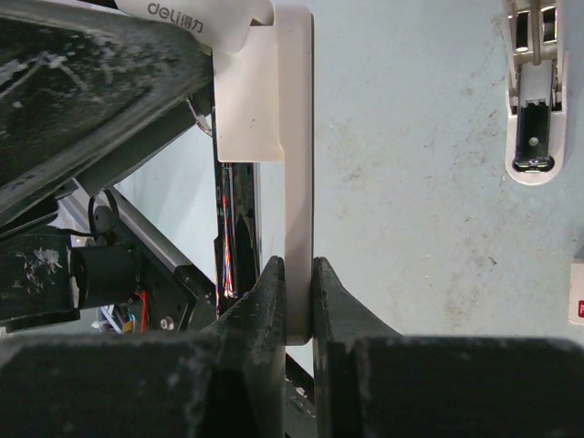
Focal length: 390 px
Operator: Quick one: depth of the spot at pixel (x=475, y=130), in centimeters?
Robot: 22.9 cm
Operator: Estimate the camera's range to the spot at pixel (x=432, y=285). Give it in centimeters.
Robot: 24.3 cm
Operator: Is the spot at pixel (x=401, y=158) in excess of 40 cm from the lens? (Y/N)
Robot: N
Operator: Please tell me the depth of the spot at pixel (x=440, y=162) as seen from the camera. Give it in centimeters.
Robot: 24.2 cm
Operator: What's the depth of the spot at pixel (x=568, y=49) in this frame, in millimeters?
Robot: 201 mm
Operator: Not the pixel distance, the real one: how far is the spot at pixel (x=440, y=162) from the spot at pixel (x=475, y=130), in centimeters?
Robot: 2.7 cm
